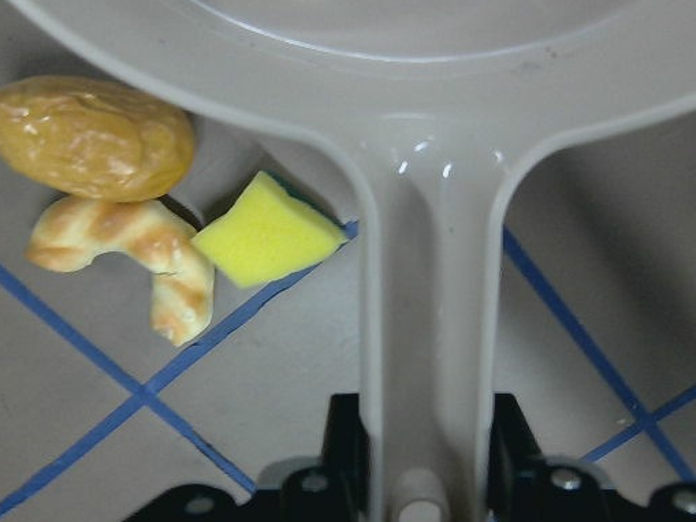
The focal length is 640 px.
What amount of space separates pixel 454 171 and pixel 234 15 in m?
0.084

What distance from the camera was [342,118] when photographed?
6.04 inches

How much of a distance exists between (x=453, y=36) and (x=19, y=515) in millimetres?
430

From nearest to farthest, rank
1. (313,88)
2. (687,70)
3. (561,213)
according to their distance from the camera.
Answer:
(687,70) → (313,88) → (561,213)

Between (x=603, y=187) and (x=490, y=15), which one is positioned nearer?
(x=490, y=15)

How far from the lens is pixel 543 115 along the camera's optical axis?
149 mm

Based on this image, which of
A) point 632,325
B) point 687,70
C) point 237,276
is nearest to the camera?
point 687,70

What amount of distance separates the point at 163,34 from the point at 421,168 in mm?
71

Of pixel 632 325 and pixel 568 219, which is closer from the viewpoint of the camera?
pixel 568 219

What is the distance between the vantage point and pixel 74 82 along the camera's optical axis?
30.4cm

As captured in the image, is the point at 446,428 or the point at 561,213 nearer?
the point at 446,428

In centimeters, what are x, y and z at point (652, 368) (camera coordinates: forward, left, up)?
(41.5, -20.3, -7.1)

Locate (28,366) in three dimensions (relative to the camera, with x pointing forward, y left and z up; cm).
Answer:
(39.9, 19.5, -6.5)

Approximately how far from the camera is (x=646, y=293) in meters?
0.394

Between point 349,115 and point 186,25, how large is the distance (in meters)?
0.054

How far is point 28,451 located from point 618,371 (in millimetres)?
390

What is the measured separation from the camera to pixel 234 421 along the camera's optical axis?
16.47 inches

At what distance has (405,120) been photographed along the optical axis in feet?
0.505

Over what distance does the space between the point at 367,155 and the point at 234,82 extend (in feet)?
0.121

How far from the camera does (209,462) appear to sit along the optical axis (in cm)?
42.9

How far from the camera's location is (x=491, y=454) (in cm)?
14.6

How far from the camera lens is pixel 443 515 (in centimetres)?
15.3

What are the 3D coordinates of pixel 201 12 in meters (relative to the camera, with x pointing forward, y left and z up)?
(0.182, 0.041, 0.069)
